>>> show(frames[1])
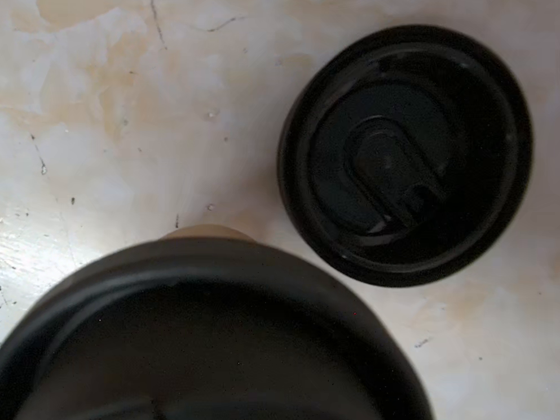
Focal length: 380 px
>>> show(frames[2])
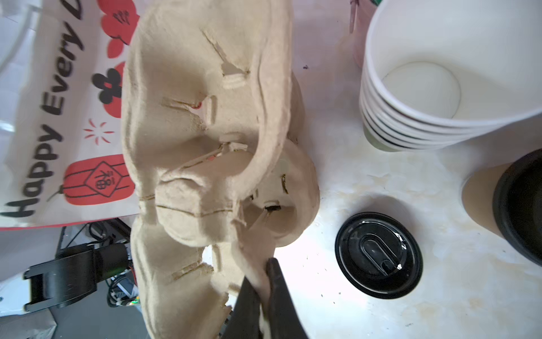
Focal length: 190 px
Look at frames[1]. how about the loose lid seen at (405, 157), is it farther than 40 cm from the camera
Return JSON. {"estimate": false}
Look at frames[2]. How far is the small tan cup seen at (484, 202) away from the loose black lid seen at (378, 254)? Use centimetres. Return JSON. {"estimate_cm": 11.3}
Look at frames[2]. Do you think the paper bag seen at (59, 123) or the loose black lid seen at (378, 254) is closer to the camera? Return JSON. {"estimate": "paper bag"}
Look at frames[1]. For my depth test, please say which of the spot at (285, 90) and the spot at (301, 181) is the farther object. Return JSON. {"estimate": "spot at (285, 90)"}
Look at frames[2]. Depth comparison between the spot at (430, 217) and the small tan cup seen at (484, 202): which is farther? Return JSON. {"estimate": "spot at (430, 217)"}
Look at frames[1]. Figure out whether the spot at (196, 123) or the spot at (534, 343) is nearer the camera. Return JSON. {"estimate": "spot at (196, 123)"}
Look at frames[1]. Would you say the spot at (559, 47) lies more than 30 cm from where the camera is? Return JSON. {"estimate": false}
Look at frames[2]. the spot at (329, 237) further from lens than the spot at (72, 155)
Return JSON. {"estimate": true}
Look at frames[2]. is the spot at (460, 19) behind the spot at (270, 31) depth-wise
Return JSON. {"estimate": true}
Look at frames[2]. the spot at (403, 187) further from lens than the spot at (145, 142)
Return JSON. {"estimate": true}
